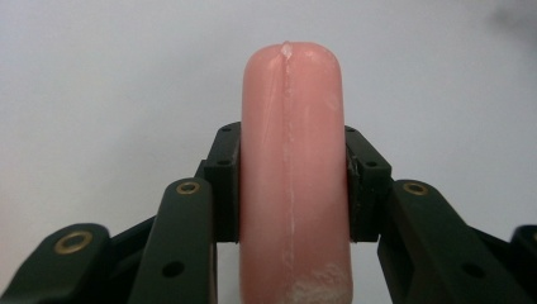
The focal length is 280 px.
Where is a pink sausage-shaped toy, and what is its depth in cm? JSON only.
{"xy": [295, 247], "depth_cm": 6.7}
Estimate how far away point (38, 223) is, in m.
0.162
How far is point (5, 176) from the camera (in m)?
0.169
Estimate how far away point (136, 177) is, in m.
0.175
